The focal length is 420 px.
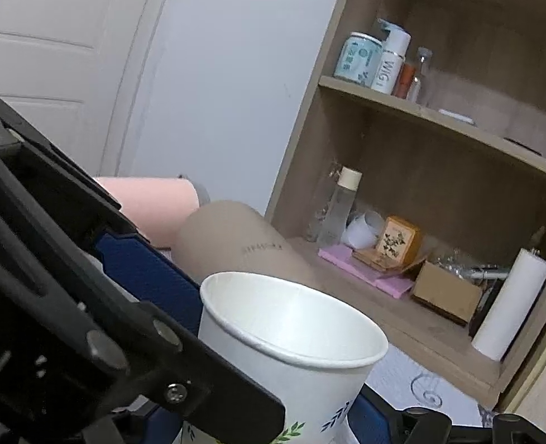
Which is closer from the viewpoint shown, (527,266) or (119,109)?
(527,266)

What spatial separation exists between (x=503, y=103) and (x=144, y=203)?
29.67 inches

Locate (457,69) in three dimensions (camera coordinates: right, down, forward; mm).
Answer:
(391, -344, 794)

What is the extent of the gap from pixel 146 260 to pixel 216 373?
68 mm

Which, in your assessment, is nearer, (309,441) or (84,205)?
(309,441)

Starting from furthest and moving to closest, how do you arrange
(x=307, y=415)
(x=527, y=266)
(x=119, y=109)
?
(x=119, y=109), (x=527, y=266), (x=307, y=415)

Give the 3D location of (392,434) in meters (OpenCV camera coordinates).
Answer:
(0.031, 0.052, 0.092)

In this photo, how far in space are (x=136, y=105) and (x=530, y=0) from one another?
1.25 m

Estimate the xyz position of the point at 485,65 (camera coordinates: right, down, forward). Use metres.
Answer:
(0.445, -0.351, 0.758)

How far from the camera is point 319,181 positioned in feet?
2.66

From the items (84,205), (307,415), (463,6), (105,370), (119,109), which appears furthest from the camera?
(119,109)

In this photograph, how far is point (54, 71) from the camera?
1106 mm

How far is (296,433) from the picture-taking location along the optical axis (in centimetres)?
10.1

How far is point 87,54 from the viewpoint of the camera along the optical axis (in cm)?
117.2

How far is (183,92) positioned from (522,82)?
1014mm

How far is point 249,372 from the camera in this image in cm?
9.8

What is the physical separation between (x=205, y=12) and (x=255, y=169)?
588 millimetres

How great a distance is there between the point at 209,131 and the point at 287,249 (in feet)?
3.61

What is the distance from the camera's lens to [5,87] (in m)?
1.00

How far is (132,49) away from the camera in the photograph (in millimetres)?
1294

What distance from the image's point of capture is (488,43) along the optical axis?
29.44 inches

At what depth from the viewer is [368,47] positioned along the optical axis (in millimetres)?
642

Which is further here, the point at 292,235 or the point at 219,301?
the point at 292,235
